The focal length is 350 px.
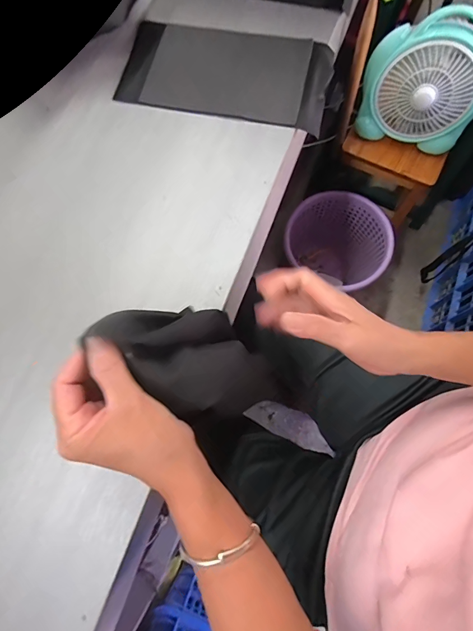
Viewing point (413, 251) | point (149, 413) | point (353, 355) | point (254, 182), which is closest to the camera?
point (149, 413)

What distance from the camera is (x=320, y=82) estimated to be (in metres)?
0.49

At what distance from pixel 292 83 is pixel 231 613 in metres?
0.60

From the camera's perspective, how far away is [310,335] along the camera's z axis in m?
0.31

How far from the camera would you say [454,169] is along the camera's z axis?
1.00 meters

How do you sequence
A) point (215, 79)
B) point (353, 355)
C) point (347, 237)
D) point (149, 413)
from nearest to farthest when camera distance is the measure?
point (149, 413)
point (353, 355)
point (215, 79)
point (347, 237)

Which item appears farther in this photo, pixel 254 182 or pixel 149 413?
pixel 254 182

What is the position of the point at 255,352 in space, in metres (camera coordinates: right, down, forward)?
(0.028, 0.054, 0.509)

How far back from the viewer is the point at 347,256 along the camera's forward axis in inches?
41.81

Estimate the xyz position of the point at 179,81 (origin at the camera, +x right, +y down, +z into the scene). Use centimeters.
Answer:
(-7.9, -32.6, 49.2)

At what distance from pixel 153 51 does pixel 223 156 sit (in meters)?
0.20

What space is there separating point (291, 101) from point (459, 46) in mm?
392

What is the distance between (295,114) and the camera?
478 mm

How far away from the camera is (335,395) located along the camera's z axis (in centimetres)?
47.2

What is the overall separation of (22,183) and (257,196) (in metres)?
0.31

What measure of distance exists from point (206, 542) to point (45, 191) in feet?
1.49

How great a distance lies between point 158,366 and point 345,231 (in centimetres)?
86.8

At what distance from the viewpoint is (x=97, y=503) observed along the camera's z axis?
0.34 m

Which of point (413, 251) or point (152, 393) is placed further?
point (413, 251)

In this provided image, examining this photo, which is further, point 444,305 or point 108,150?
point 444,305

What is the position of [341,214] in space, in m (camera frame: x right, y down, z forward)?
(0.289, -0.278, 0.970)

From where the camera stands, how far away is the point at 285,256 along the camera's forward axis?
0.91m

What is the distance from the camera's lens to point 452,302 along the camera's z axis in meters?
0.91
